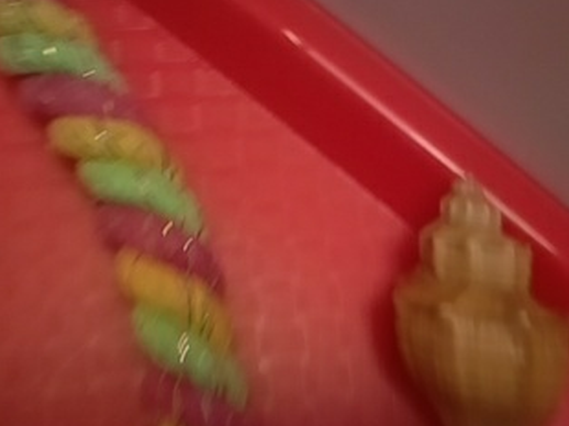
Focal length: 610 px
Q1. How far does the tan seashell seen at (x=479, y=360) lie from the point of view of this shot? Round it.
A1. approx. 4 inches

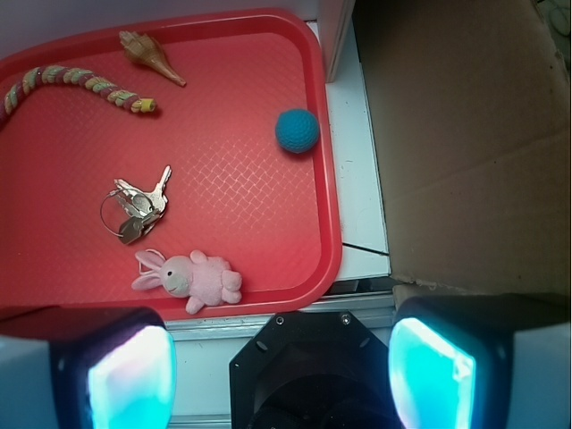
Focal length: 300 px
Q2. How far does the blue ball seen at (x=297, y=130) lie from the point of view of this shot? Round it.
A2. approx. 11 inches

